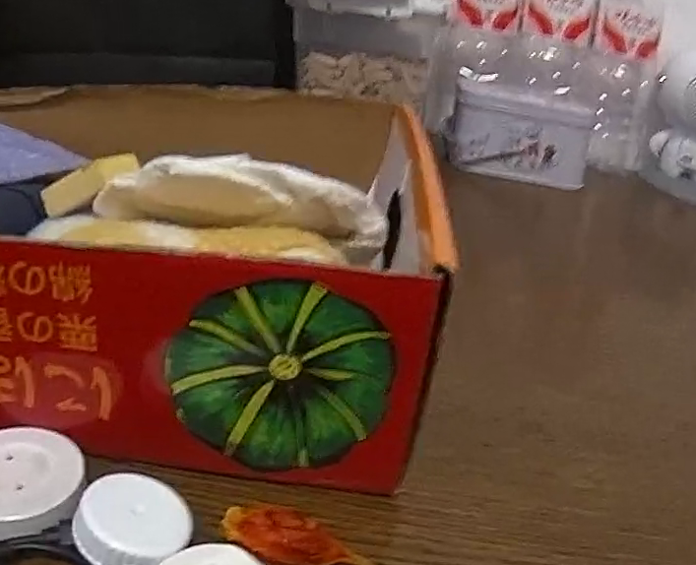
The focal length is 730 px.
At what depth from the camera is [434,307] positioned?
176 millimetres

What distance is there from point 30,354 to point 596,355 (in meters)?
0.228

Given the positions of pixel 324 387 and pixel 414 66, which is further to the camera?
pixel 414 66

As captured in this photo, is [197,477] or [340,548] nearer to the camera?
[340,548]

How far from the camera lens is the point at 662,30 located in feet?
2.009

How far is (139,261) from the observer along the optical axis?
0.172 metres

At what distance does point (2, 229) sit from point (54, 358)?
0.275 ft

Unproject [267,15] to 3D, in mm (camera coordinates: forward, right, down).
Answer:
(535, -55, -207)

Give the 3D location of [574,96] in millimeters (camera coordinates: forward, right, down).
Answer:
(597, 197, -163)

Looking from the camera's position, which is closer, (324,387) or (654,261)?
(324,387)

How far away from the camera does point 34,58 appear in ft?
1.846

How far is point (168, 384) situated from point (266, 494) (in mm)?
42

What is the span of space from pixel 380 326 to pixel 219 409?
0.163ft

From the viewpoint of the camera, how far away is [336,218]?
0.775 feet

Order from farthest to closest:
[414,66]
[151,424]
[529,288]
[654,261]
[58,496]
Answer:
[414,66]
[654,261]
[529,288]
[151,424]
[58,496]

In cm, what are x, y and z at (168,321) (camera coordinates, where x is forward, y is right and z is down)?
(17.9, -4.5, 0.9)

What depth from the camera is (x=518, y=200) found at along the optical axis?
49.6 centimetres

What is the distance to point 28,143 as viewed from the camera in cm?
34.4

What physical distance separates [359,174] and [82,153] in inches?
6.08

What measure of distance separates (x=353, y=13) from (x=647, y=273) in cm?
27.2

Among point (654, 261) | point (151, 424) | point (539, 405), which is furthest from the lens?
point (654, 261)

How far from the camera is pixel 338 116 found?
38.1 centimetres

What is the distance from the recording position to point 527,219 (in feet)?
1.508
